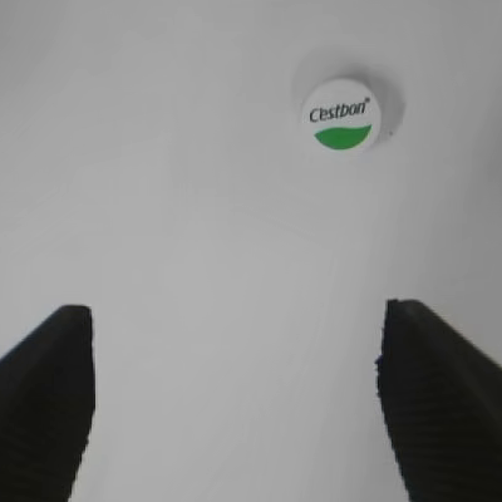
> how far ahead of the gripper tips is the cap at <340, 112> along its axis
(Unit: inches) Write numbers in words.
Five inches
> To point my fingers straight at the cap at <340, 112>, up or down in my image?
Up
